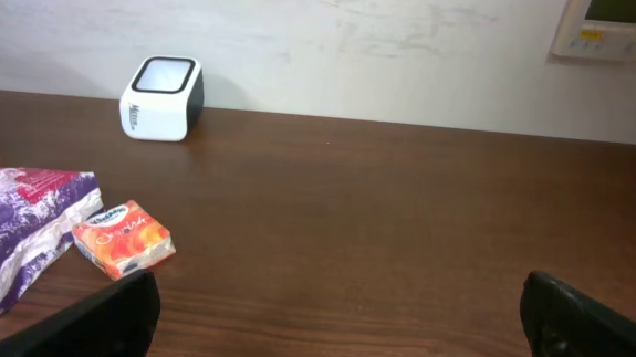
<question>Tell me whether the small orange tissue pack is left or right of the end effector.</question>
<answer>left</answer>
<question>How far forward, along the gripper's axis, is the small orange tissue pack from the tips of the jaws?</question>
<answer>approx. 17.1 cm</answer>
